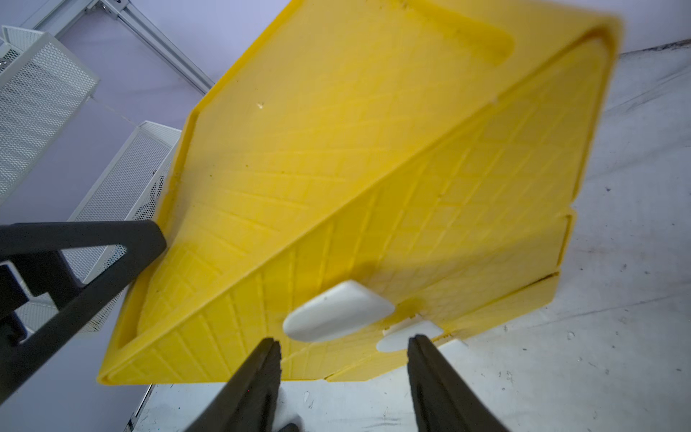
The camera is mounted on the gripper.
For the fingers to point right at the yellow plastic drawer @ [382, 155], the wrist-cam view says move up.
With the gripper as reference, the yellow plastic drawer @ [382, 155] sits to the right.
In camera coordinates, the yellow plastic drawer @ [382, 155] has a depth of 6 cm.
